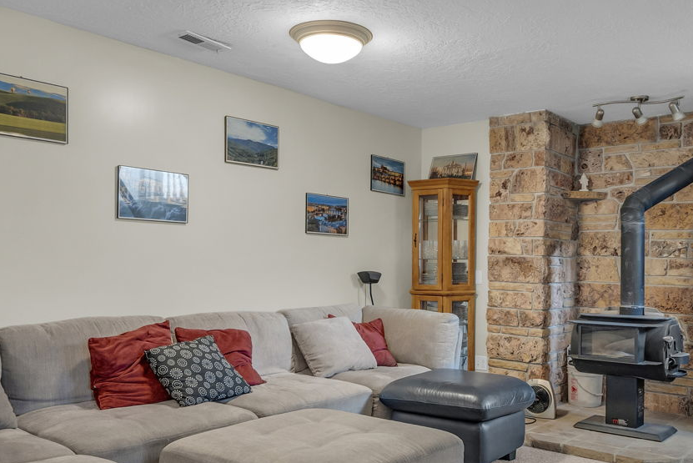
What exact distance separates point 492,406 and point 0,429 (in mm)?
2361

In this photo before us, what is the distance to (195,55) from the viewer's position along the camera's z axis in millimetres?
4210

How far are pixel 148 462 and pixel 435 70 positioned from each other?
2.85m

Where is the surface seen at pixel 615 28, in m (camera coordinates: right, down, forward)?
(1.42, -1.04, 3.40)

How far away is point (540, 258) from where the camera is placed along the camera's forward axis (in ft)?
17.2

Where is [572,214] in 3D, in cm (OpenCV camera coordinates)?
(201, -13, 569)

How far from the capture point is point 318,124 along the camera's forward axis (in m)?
5.21

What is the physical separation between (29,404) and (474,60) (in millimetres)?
3057

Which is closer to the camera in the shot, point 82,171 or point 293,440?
point 293,440

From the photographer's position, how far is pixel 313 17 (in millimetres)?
3441

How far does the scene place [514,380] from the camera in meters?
3.86

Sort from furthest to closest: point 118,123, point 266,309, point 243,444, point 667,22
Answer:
1. point 266,309
2. point 118,123
3. point 667,22
4. point 243,444

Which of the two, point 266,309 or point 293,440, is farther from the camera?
point 266,309

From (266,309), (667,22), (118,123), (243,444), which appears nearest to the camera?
(243,444)

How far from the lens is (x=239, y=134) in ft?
15.1

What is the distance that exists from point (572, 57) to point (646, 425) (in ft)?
8.64

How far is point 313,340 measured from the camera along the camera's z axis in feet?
14.5

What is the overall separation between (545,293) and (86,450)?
3.72m

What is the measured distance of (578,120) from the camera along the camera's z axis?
5.61 m

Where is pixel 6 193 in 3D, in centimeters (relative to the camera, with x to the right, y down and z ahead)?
(-170, -18, 354)

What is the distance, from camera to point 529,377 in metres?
5.22

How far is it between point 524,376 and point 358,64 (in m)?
2.82

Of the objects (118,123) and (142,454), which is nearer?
(142,454)
